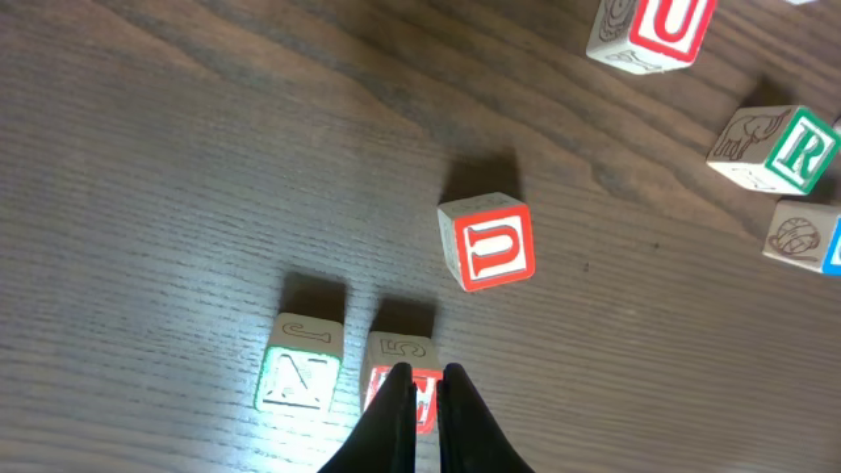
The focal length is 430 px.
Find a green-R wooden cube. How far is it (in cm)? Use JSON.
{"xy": [302, 359], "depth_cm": 16.2}
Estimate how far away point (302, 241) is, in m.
0.181
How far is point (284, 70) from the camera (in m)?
0.163
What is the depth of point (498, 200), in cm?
17.5
